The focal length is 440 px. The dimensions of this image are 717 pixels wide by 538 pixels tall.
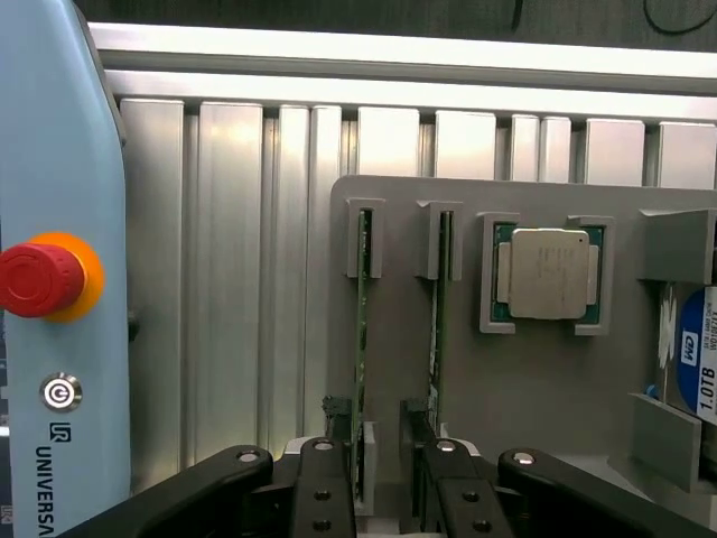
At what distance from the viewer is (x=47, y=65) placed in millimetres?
177

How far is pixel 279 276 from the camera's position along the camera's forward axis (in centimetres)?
22.6

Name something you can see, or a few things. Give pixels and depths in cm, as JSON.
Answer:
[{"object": "ram", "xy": [361, 291], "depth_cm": 19.7}, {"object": "grey holder", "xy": [538, 382], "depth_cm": 22.6}]

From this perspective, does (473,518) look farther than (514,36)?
No

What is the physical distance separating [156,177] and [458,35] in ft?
3.520

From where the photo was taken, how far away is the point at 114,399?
0.190m

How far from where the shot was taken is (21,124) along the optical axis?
178 mm

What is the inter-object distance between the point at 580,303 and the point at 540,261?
2.9 centimetres

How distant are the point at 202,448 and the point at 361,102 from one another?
0.644ft

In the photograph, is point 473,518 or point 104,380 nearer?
point 473,518

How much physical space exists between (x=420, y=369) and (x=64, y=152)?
0.186 m

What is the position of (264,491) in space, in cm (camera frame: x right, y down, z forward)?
(-2.0, 4.7, 9.4)

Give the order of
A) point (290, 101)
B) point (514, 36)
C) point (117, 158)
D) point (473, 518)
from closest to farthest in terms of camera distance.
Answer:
point (473, 518), point (117, 158), point (290, 101), point (514, 36)

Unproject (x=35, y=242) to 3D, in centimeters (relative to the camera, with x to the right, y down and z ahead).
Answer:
(-13.1, -1.3, 17.7)

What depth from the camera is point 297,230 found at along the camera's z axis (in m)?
0.226

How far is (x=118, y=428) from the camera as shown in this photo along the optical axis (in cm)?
19.2

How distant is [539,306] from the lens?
0.689 ft

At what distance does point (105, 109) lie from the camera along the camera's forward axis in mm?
184
